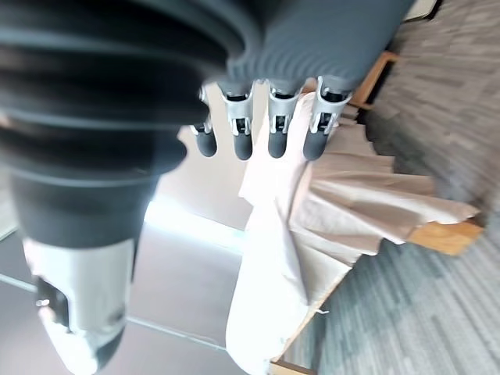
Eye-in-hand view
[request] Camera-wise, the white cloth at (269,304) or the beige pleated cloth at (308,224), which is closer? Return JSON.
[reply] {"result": "beige pleated cloth"}
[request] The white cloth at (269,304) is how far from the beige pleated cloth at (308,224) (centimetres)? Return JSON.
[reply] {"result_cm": 41.5}
